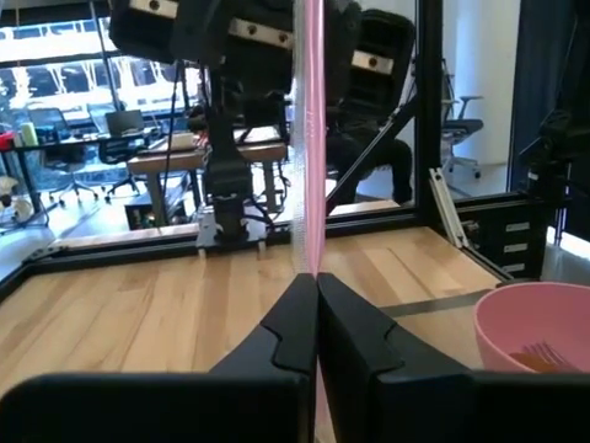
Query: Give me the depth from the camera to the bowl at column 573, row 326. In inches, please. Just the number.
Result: 14.6
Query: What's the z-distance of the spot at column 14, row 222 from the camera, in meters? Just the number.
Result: 3.854
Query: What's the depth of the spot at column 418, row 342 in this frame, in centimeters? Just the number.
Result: 6.9
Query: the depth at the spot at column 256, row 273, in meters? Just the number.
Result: 0.632
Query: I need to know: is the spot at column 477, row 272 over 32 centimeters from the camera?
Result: yes
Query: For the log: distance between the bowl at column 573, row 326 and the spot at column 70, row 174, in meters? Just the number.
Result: 4.429
